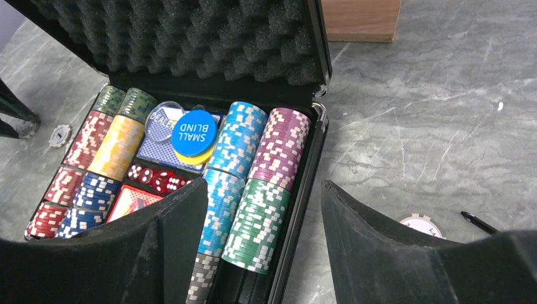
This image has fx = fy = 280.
Measured along the approach axis, the fingertips are short of the yellow disc seen at column 195, row 158 by 3.4 inches.
The fingertips would draw even with the pale chip seen at column 421, row 223 after a forward move of 0.6 inches.
In the photo, the pale chip seen at column 421, row 223 is found to the right of the gripper.
